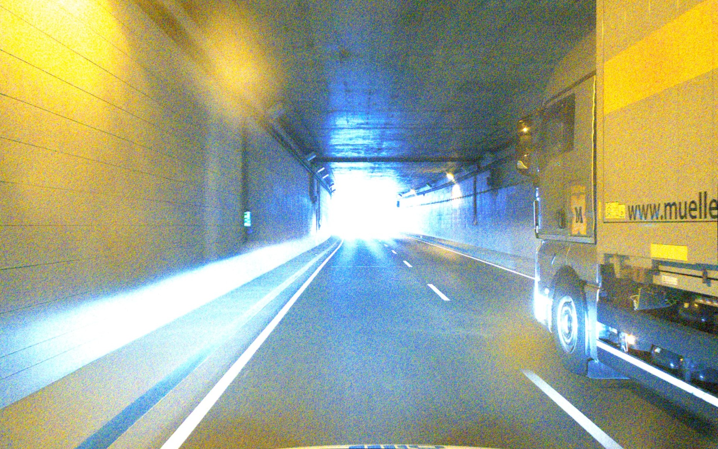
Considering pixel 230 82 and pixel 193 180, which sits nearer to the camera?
pixel 193 180

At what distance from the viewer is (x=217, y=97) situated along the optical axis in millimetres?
11016

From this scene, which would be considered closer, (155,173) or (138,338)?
(138,338)

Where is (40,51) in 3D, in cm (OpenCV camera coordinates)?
(-258, -128, 480)

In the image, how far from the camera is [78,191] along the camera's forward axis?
17.9 feet

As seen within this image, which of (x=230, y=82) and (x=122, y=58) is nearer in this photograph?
(x=122, y=58)

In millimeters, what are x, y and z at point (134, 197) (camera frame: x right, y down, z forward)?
(-2601, -247, 6823)

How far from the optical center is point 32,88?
474 centimetres

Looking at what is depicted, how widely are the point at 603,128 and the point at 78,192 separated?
479 cm

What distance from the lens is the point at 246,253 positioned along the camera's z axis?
44.9ft

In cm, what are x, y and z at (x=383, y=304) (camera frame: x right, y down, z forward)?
(35, 152, 1153)

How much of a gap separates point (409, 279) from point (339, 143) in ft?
33.5

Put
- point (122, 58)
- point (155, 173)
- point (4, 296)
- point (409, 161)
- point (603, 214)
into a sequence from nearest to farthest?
1. point (4, 296)
2. point (603, 214)
3. point (122, 58)
4. point (155, 173)
5. point (409, 161)

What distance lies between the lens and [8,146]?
438 cm

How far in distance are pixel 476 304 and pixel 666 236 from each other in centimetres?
721

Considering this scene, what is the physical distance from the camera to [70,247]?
5.31 meters

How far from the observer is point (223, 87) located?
11300mm

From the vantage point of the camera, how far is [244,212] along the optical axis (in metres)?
13.5

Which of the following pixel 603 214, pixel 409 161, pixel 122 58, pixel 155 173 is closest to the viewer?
pixel 603 214

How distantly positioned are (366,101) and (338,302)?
655 centimetres

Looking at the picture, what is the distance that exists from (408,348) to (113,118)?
4.21 metres

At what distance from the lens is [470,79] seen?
1399 cm

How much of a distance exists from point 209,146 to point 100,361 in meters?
5.18
